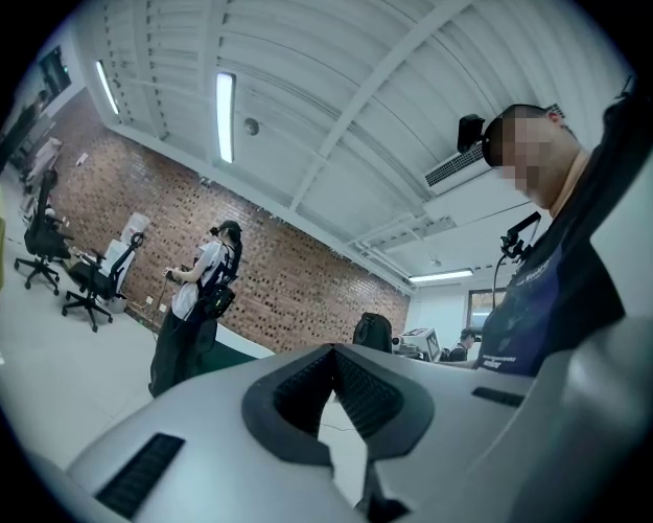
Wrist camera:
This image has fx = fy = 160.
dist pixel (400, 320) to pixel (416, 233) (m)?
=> approx. 2.255 meters
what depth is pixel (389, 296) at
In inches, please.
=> approx. 133.1 inches
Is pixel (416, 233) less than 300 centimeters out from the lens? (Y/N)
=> Y
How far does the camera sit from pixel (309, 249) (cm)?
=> approx. 278.9 centimeters
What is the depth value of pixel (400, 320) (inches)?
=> approx. 133.7 inches
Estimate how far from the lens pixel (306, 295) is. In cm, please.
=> approx. 260.3 centimeters
